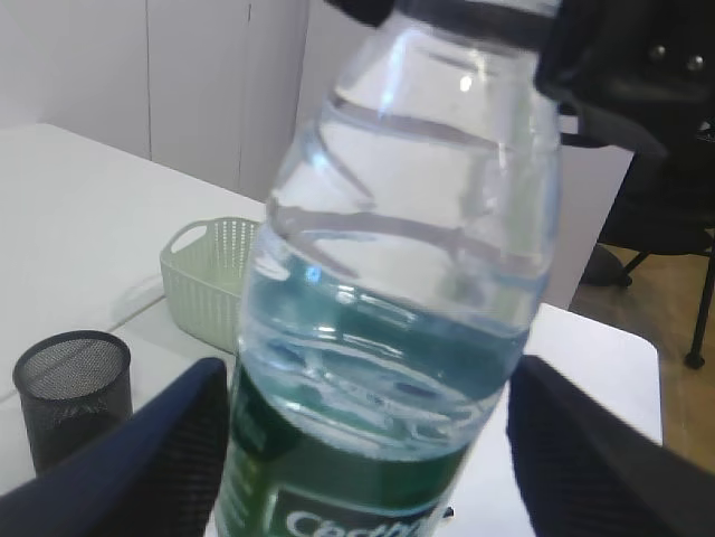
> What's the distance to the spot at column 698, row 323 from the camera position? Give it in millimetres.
2092 millimetres
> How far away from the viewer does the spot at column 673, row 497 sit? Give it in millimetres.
68 millimetres
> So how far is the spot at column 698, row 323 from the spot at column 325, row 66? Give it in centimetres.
168.1 centimetres
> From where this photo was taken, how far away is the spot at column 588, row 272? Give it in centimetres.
243.6 centimetres
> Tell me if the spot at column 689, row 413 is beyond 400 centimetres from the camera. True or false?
False
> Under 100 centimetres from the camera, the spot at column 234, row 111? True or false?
False
